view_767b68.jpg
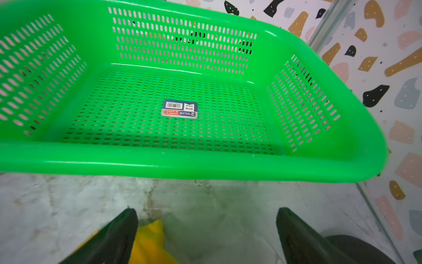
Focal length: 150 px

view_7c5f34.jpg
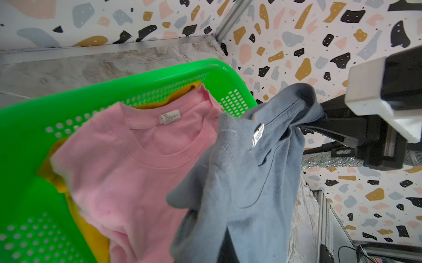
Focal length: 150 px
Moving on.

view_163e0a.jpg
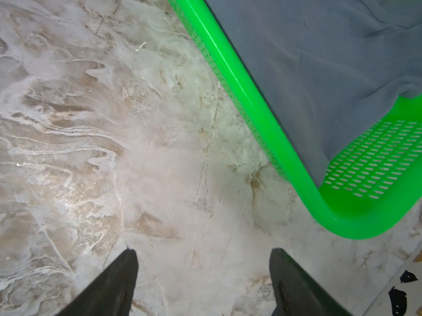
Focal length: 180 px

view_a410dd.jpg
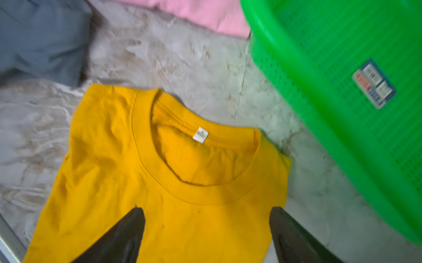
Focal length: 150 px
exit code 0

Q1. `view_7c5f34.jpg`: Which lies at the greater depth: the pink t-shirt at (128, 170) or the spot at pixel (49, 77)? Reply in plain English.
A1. Of the two, the pink t-shirt at (128, 170) and the spot at pixel (49, 77), the farther is the spot at pixel (49, 77).

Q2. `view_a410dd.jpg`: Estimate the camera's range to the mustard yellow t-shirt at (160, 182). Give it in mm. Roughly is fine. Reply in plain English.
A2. Looking through the camera, the mustard yellow t-shirt at (160, 182) is about 181 mm away.

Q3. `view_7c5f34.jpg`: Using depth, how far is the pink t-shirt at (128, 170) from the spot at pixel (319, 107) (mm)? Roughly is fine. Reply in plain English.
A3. The pink t-shirt at (128, 170) and the spot at pixel (319, 107) sit about 233 mm from each other.

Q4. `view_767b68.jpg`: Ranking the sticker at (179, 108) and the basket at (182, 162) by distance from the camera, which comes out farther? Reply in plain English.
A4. Looking at the sticker at (179, 108) and the basket at (182, 162), the one further back is the sticker.

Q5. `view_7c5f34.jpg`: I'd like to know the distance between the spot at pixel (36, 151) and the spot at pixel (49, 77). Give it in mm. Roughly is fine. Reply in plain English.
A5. The distance separating the spot at pixel (36, 151) and the spot at pixel (49, 77) is roughly 139 mm.

